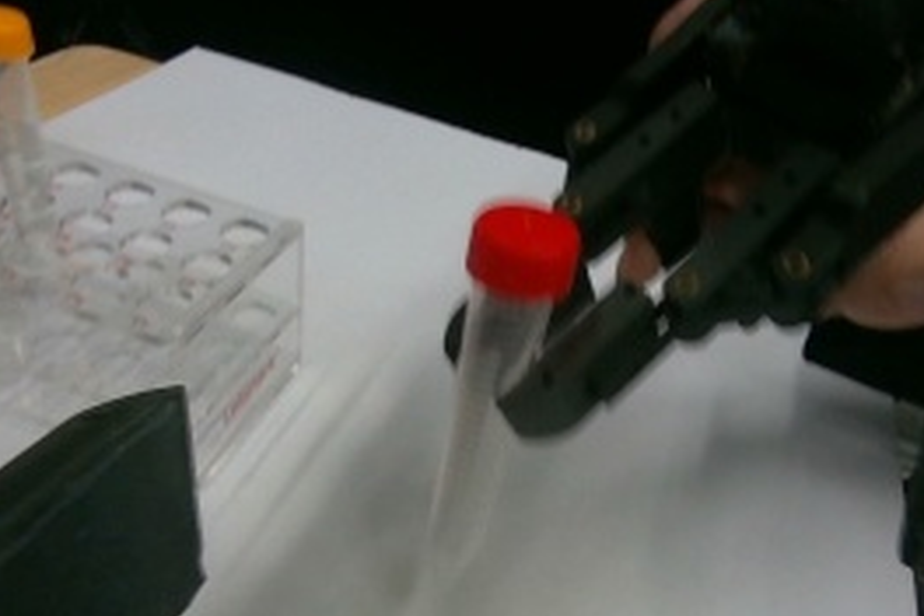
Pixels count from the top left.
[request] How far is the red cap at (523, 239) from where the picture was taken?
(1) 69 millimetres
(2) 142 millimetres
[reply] 2
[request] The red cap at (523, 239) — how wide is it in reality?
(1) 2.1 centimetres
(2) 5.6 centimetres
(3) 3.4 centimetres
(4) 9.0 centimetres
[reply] 1
